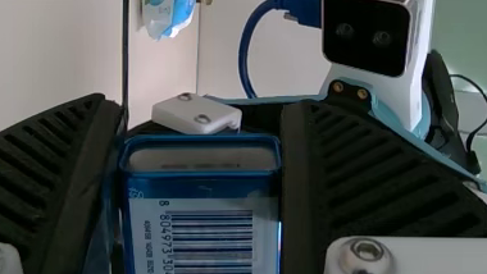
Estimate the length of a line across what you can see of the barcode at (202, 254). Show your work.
Actual size ≈ 1.7 cm
Edge pixels: (174, 255), (252, 253)
Size in the image = √((252 - 174)² + (255 - 253)²) = 78 px
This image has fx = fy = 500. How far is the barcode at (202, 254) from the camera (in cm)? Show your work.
Depth = focal length · actual size / size in the image = 500 · 1.7 / 78 = 10.9 cm
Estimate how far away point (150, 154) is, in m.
0.11
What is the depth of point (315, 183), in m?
0.09
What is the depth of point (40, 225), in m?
0.08
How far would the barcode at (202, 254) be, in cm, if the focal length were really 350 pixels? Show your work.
Depth = focal length · actual size / size in the image = 350 · 1.7 / 78 = 7.6 cm
